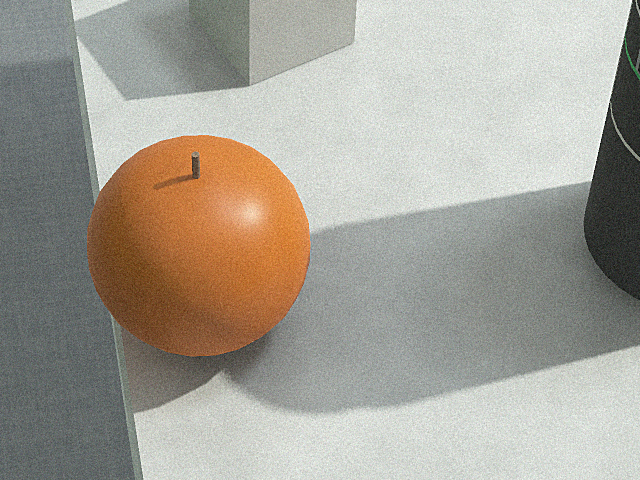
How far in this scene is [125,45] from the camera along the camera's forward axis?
0.68 meters

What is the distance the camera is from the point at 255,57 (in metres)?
0.66

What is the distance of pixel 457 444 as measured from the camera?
56.5 cm

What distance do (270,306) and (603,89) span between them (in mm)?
194

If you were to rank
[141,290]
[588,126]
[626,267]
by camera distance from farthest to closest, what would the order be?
[588,126], [626,267], [141,290]

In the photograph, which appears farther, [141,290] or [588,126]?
[588,126]

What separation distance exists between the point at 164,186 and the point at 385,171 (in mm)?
123

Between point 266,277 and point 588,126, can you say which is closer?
point 266,277

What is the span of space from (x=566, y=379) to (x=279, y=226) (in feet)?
0.38

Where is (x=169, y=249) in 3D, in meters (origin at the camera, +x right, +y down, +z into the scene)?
(-0.047, 0.003, 0.536)

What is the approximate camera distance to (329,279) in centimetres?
60.8

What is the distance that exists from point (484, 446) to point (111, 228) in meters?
0.14

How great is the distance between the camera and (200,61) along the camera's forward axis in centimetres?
67.8

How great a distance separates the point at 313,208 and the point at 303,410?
90mm

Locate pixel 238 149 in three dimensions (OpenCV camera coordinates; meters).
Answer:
(-0.027, -0.030, 0.561)

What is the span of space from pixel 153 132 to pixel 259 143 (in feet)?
0.13

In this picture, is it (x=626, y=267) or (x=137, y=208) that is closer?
(x=137, y=208)

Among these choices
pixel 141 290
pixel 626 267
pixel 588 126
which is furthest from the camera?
pixel 588 126

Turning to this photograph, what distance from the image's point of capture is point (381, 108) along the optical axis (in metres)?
0.66

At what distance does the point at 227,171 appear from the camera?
549 millimetres

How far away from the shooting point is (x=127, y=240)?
1.778ft

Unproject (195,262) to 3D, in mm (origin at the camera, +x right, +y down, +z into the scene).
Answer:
(-39, 7, 536)

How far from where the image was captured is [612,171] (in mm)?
576
